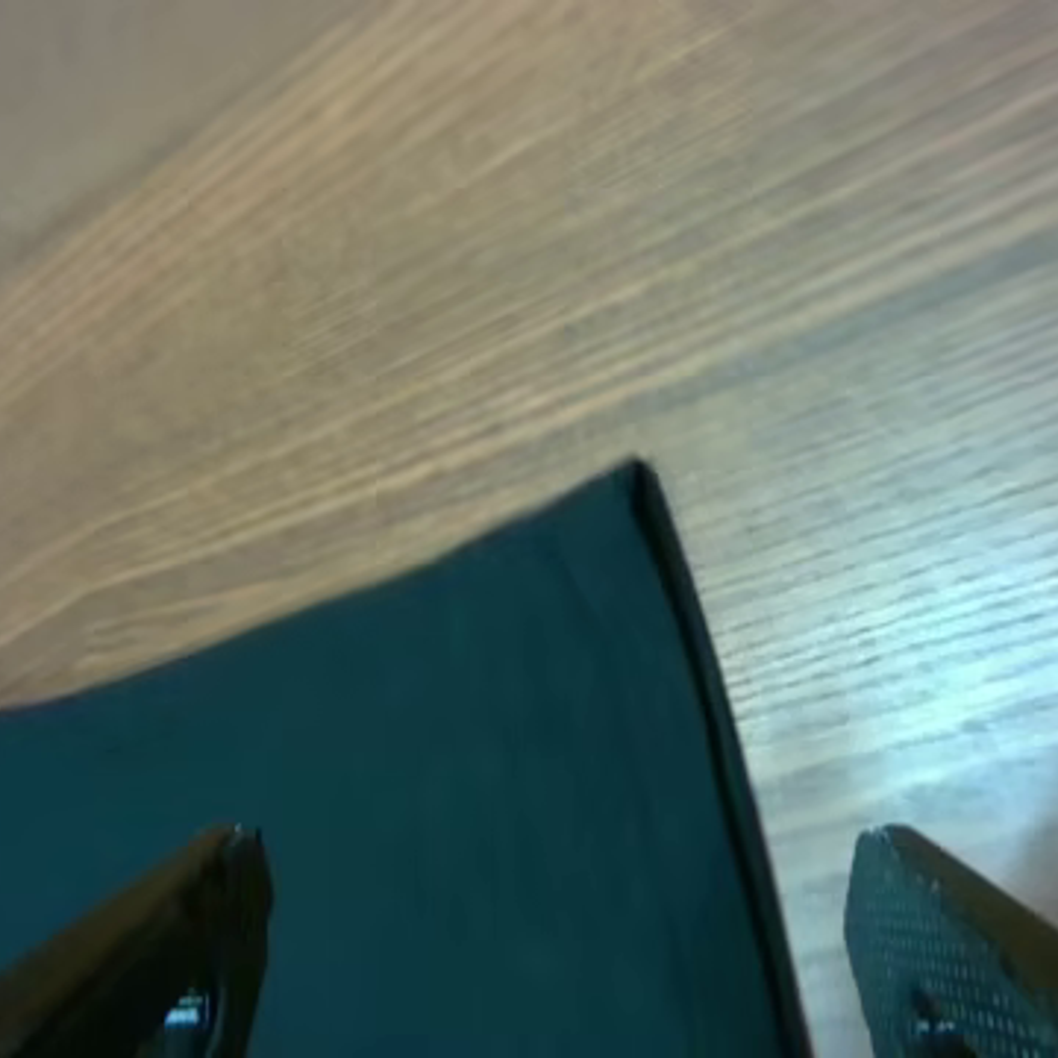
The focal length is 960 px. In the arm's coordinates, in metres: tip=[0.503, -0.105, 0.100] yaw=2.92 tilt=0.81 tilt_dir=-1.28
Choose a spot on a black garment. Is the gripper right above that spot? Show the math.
Black garment: pixel (462, 733)
Going straight down, the gripper lands at: (803, 826)
Offset right in the picture: about -0.080 m
Offset up in the picture: about 0.019 m
Picture right, in the arm's axes = (cos(yaw), sin(yaw)) = (cos(2.92), sin(2.92)) = (-0.976, 0.220)
Picture up, in the arm's axes = (-sin(yaw), cos(yaw)) = (-0.220, -0.976)
Move = offset right * picture right + offset up * picture up = -0.080 * (-0.976, 0.220) + 0.019 * (-0.220, -0.976) = (0.074, -0.036) m
New position = tip + move = (0.503, -0.105) + (0.074, -0.036) = (0.577, -0.141) m
Length of the move = sqrt(0.074^2 + (-0.036)^2) = 0.082 m
Lined up (within 0.02 m)? 0.082 >= 0.02, so no
